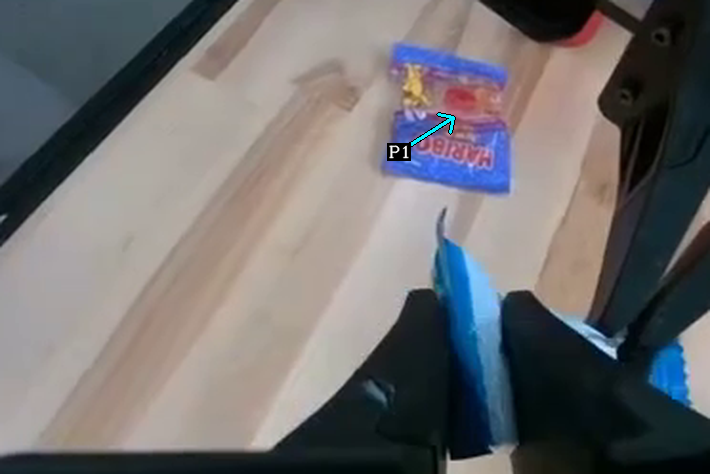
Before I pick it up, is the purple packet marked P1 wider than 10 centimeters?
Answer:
no
